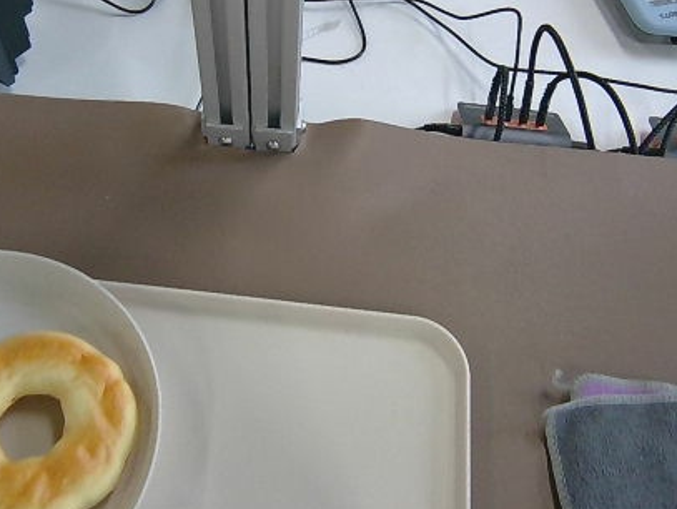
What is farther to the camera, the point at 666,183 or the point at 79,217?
the point at 666,183

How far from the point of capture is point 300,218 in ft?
1.677

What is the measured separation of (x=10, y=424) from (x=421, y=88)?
1.487 feet

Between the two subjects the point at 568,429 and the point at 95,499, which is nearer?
the point at 95,499

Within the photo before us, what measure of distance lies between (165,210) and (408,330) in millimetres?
177

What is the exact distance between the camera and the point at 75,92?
2.233ft

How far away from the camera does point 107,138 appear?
0.530 metres

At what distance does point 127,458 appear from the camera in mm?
415

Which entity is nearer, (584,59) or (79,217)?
(79,217)

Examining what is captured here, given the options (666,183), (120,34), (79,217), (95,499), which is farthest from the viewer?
(120,34)

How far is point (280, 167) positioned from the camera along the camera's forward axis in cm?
52.8

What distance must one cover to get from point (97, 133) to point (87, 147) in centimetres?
1.3

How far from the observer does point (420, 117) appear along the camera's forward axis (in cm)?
69.0

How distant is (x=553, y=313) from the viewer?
1.617ft

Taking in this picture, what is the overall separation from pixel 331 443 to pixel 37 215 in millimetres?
239

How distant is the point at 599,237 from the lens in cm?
52.2

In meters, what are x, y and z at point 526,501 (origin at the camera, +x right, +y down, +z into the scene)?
(0.105, 0.137, 0.438)

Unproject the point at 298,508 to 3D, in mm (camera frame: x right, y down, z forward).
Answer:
(-22, 137, 426)

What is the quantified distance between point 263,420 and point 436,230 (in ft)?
0.555

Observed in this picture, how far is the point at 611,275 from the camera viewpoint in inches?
20.02

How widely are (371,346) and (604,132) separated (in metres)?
0.353

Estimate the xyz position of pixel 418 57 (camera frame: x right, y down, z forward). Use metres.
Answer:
(0.076, -0.188, 0.724)

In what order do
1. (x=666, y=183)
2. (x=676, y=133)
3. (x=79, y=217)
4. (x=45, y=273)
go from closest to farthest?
1. (x=45, y=273)
2. (x=79, y=217)
3. (x=666, y=183)
4. (x=676, y=133)
